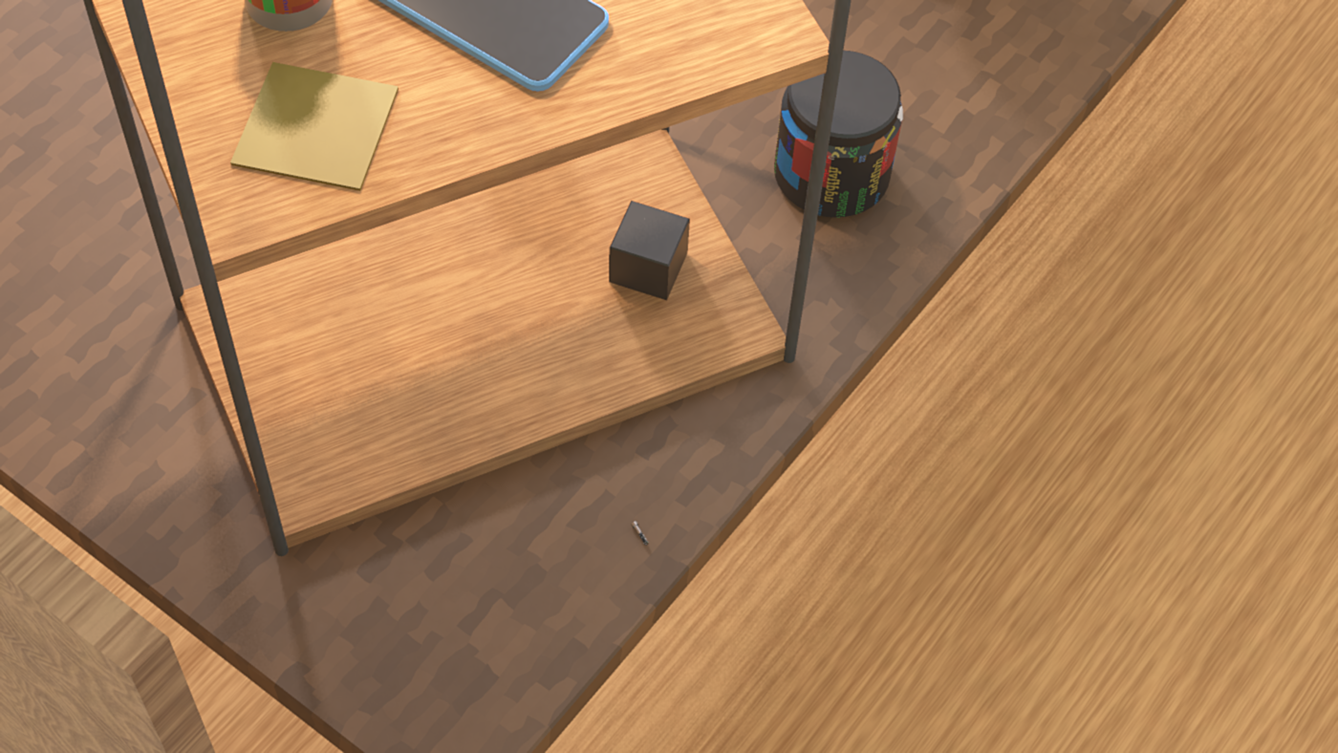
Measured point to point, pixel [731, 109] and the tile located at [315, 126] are 0.5 meters apart.
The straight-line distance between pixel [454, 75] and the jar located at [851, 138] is 0.4 meters.
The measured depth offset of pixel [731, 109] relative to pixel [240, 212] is 0.5 meters.
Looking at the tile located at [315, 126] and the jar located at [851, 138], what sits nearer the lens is the tile.
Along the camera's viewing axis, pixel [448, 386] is 1.5 meters out.
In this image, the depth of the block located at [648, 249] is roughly 1.5 meters.
